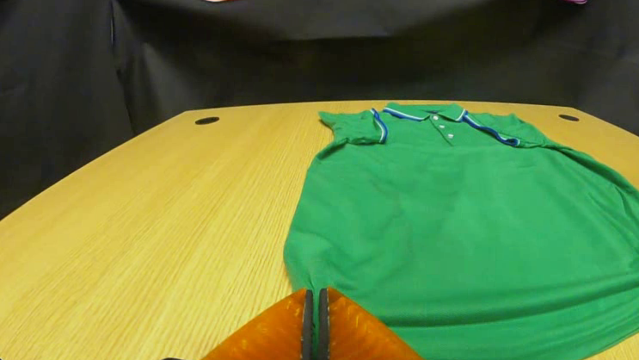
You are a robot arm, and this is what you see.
Who's closer to the camera, the spot at (477, 326) or the spot at (265, 349)? Reply in plain English.
=> Between the spot at (477, 326) and the spot at (265, 349), the one that comes first in depth is the spot at (265, 349).
what's the real distance the spot at (352, 313) to the spot at (424, 6)
Reply in plain English.
=> The distance of the spot at (352, 313) from the spot at (424, 6) is about 72.1 cm.
I'd like to know the distance between the spot at (287, 52) and the spot at (350, 175). Reply in plain English.
=> The direct distance between the spot at (287, 52) and the spot at (350, 175) works out to 49.5 cm.
Say whether the spot at (287, 52) sits closer to the lens than the spot at (350, 175) does. Answer yes or no.
=> no
Compared to the spot at (424, 6), how much farther from the lens is the spot at (209, 96)? Reply in plain English.
=> Relative to the spot at (424, 6), the spot at (209, 96) is further back by 17.4 cm.
what is distance of the spot at (352, 313) to the camera
Reply in plain English.
=> The camera is separated from the spot at (352, 313) by 11.4 cm.
